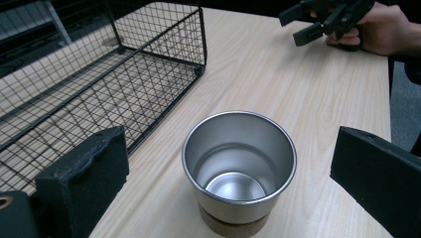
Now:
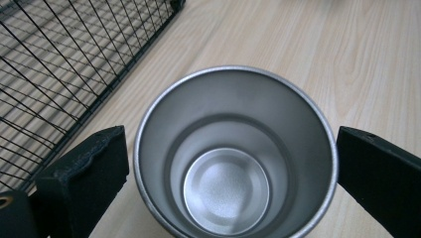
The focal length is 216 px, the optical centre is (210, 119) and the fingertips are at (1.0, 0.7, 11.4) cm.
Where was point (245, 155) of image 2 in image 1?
[248, 177]
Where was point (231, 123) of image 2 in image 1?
[238, 150]
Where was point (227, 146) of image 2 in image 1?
[236, 171]
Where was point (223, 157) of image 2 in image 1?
[233, 179]
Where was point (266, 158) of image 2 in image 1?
[262, 177]
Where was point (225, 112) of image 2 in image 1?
[234, 142]
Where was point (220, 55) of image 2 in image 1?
[231, 107]
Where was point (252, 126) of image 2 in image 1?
[252, 152]
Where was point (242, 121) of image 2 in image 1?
[246, 149]
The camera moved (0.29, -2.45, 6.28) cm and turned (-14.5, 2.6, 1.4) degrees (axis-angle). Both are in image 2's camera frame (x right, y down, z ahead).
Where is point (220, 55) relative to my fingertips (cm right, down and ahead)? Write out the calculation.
In image 1: (231, 107)
Lens distortion: small
With the camera's turn undone = (231, 107) rotated by (14.5, -2.6, -1.4) degrees = (221, 50)
Disparity in y = 50 − 55 = -5 px, too small to triangulate
Depth by eye ≈ 22.6 cm
Right of the camera = (x − centre x) × depth / focal length = (220 − 210) × 22.6 / 216 = 1.0 cm
Down from the camera = (y − centre y) × depth / focal length = (55 − 119) × 22.6 / 216 = -6.7 cm
From the fingertips = (right, down, depth) − fingertips = (1.0, -6.7, 22.6) − (1.0, 0.7, 11.4) = (0.0, -7.4, 11.2) cm
Would the fingertips close on that exact spot? no
